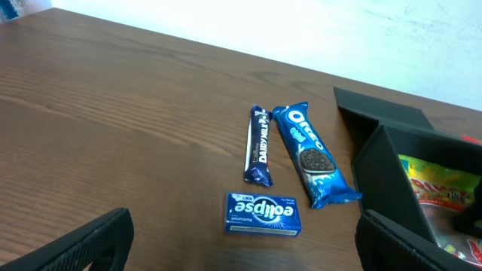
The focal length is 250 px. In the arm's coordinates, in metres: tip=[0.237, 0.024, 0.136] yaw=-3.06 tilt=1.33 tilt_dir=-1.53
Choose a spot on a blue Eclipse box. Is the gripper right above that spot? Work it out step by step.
Blue Eclipse box: pixel (263, 214)
Where the gripper would land: below the picture
Offset right in the picture ~ 0.045 m
Offset up in the picture ~ 0.086 m
Picture right, in the arm's axes = (cos(yaw), sin(yaw)) = (cos(-3.06), sin(-3.06)) = (-0.997, -0.082)
Picture up, in the arm's axes = (-sin(yaw), cos(yaw)) = (0.082, -0.997)
Move = offset right * picture right + offset up * picture up = 0.045 * (-0.997, -0.082) + 0.086 * (0.082, -0.997) = (-0.038, -0.089) m
New position = tip + move = (0.237, 0.024) + (-0.038, -0.089) = (0.199, -0.065) m
Length of the move = sqrt((-0.038)**2 + (-0.089)**2) = 0.097 m
Lined up (within 0.02 m)? 0.097 >= 0.02, so no
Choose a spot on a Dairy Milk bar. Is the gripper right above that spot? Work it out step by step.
Dairy Milk bar: pixel (258, 143)
Where the gripper would land: below the picture
Offset right in the picture ~ 0.043 m
Offset up in the picture ~ 0.186 m
Picture right, in the arm's axes = (cos(yaw), sin(yaw)) = (cos(-3.06), sin(-3.06)) = (-0.997, -0.082)
Picture up, in the arm's axes = (-sin(yaw), cos(yaw)) = (0.082, -0.997)
Move = offset right * picture right + offset up * picture up = 0.043 * (-0.997, -0.082) + 0.186 * (0.082, -0.997) = (-0.028, -0.189) m
New position = tip + move = (0.237, 0.024) + (-0.028, -0.189) = (0.209, -0.165) m
Length of the move = sqrt((-0.028)**2 + (-0.189)**2) = 0.191 m
Lined up (within 0.02 m)? 0.191 >= 0.02, so no
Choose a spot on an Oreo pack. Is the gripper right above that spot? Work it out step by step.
Oreo pack: pixel (309, 150)
Where the gripper would land: below the picture
Offset right in the picture ~ 0.107 m
Offset up in the picture ~ 0.174 m
Picture right, in the arm's axes = (cos(yaw), sin(yaw)) = (cos(-3.06), sin(-3.06)) = (-0.997, -0.082)
Picture up, in the arm's axes = (-sin(yaw), cos(yaw)) = (0.082, -0.997)
Move = offset right * picture right + offset up * picture up = 0.107 * (-0.997, -0.082) + 0.174 * (0.082, -0.997) = (-0.092, -0.182) m
New position = tip + move = (0.237, 0.024) + (-0.092, -0.182) = (0.145, -0.158) m
Length of the move = sqrt((-0.092)**2 + (-0.182)**2) = 0.204 m
Lined up (within 0.02 m)? 0.204 >= 0.02, so no
